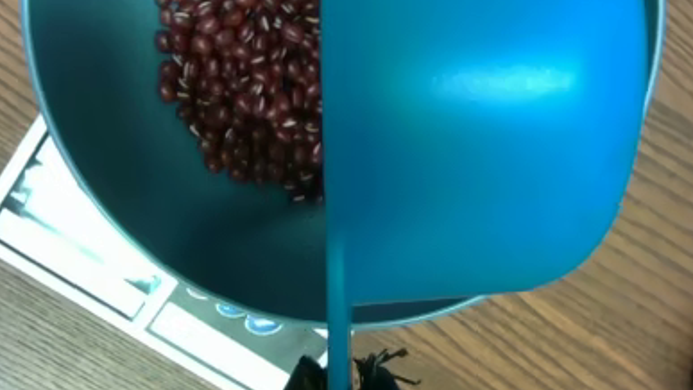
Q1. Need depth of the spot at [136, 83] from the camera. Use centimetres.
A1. 18.4 cm

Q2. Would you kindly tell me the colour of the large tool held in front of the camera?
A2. Bright blue

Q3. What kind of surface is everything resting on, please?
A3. Everything appears to be resting on a brown surface with a wood-grain look.

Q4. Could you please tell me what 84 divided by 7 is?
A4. 84 divided by 7 is 12.

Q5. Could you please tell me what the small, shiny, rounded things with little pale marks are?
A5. Dried beans, likely adzuki beans

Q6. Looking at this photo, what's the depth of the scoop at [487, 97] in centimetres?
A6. 7.9 cm

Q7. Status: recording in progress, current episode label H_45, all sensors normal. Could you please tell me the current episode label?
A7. H_45

